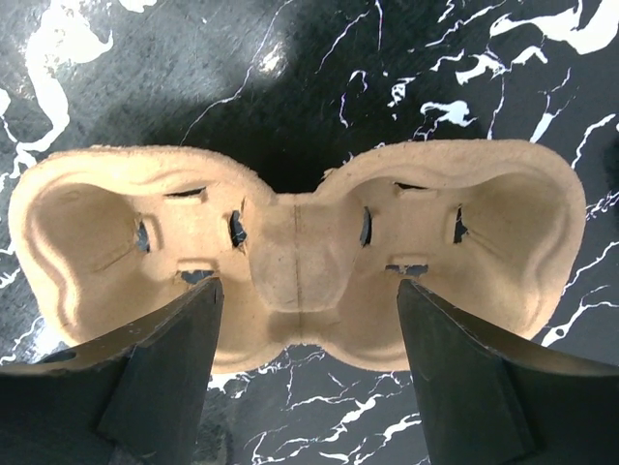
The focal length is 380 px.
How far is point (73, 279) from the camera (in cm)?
15.0
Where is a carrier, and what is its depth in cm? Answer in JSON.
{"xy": [98, 223], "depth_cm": 16.2}
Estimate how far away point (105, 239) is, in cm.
16.5
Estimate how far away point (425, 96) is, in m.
0.156
